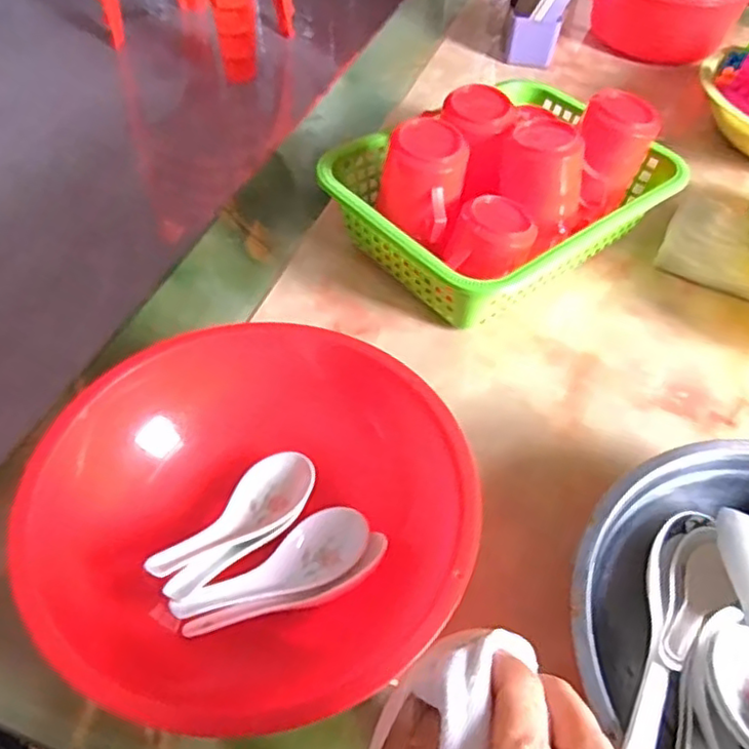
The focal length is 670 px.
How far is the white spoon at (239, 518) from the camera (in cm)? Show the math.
Edge pixels: (143, 567), (313, 466)
Actual size parallel to the image plane ≈ 12.2 cm
Apparent size = √((313 − 143)² + (567 − 466)²) = 198 px
Depth = focal length × actual size ÷ apparent size = 670 × 12.2 ÷ 198 = 41.3 cm
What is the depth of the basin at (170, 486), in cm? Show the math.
Edge pixels: (8, 527), (480, 527)
Actual size parallel to the image plane ≈ 29.0 cm
Apparent size = 480 − 8 = 472 px
Depth = focal length × actual size ÷ apparent size = 670 × 29.0 ÷ 472 = 41.2 cm
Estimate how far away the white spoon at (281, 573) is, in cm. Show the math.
Edge pixels: (179, 619), (360, 513)
Actual size parallel to the image plane ≈ 12.5 cm
Apparent size = √((360 − 179)² + (619 − 513)²) = 210 px
Depth = focal length × actual size ÷ apparent size = 670 × 12.5 ÷ 210 = 39.9 cm
